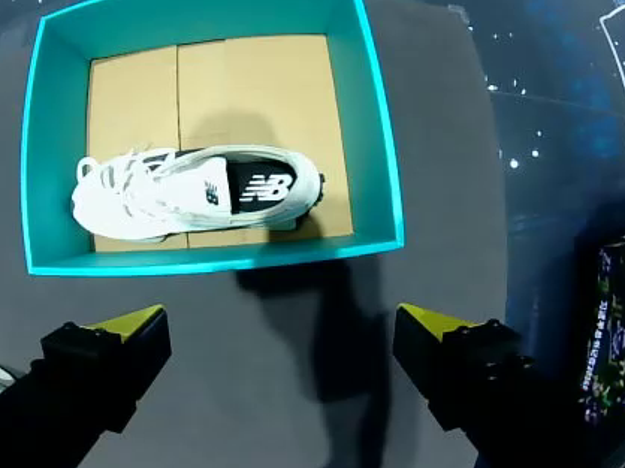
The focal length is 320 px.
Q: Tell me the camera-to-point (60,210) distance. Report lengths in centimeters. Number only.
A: 28.4
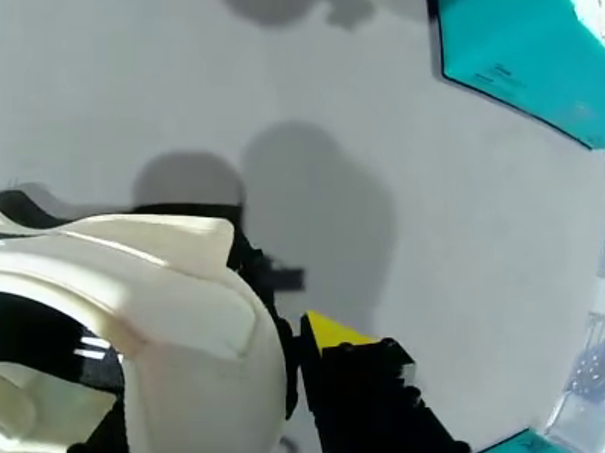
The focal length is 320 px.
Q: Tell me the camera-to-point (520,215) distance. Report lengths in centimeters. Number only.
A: 26.4
